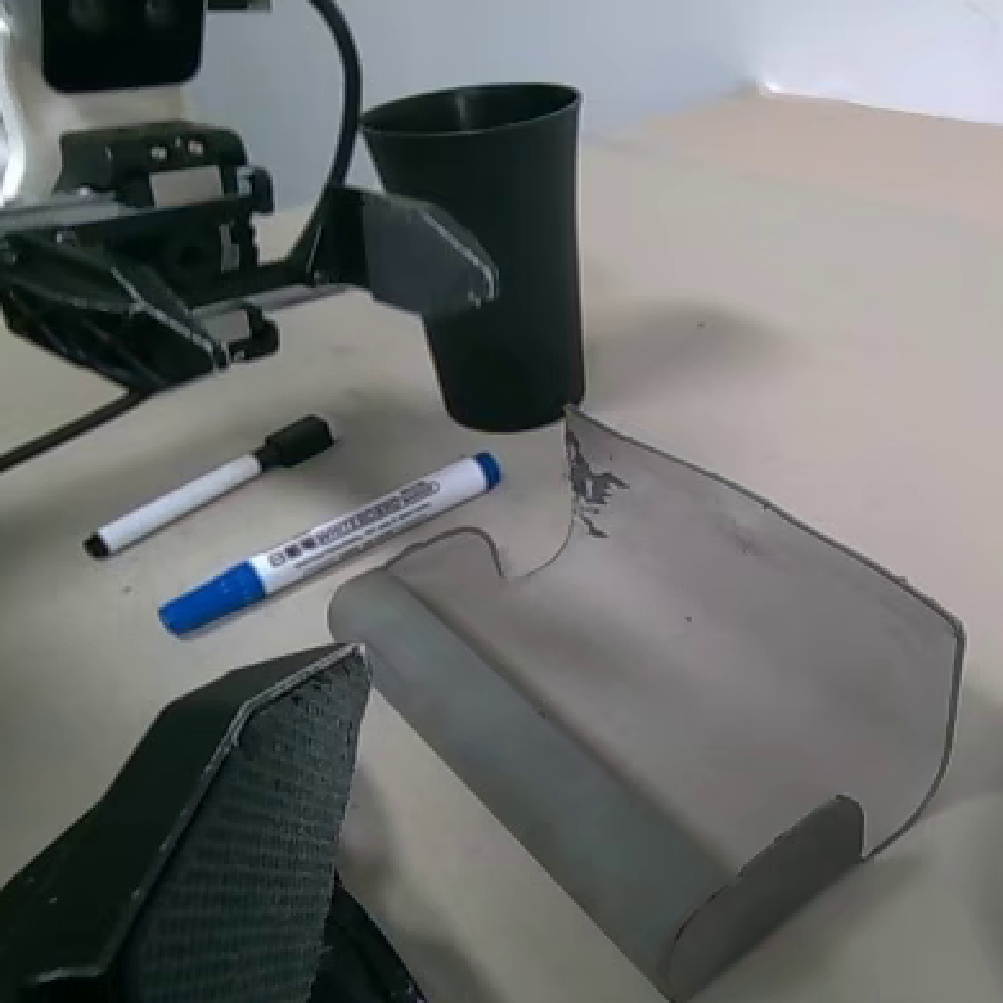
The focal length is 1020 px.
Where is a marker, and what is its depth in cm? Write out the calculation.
Pixel: (343, 538)
Edge pixels: (163, 623), (497, 464)
Span in pixels = sqrt((497 - 163)**2 + (623 - 464)**2) = 370 px
Actual span ~ 12.1 cm
Distance = focal length * actual span / span in pixels = 1020 * 12.1 / 370 = 33.4 cm
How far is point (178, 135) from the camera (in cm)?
26.8
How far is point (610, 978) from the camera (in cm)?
20.1
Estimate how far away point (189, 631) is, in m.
0.31
